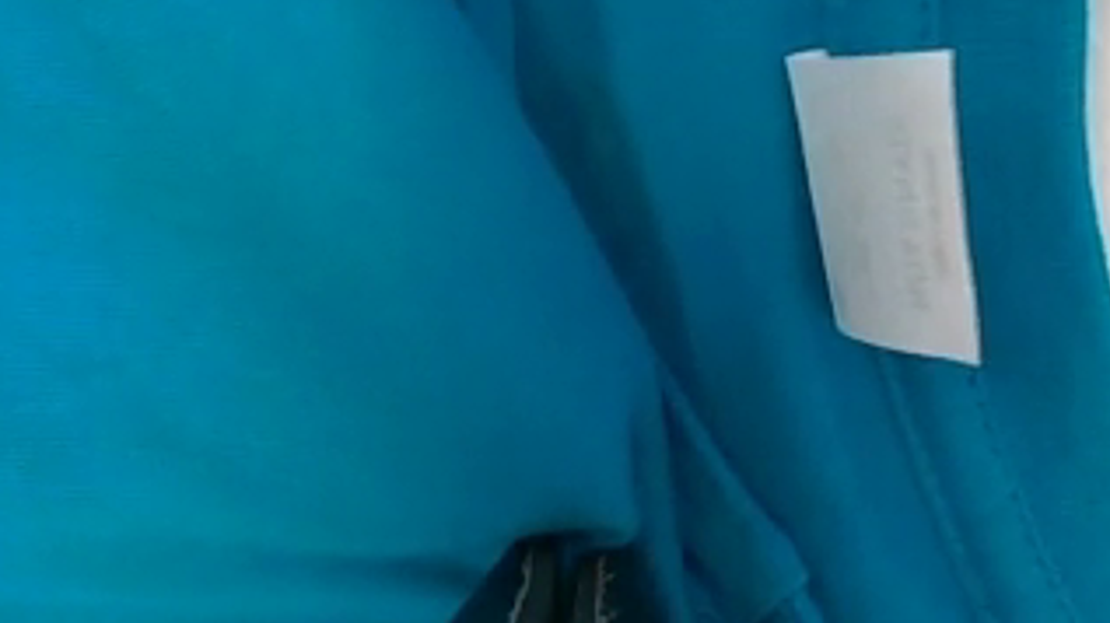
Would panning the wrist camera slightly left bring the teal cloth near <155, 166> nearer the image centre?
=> Yes
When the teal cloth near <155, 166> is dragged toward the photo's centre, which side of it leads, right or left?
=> Right
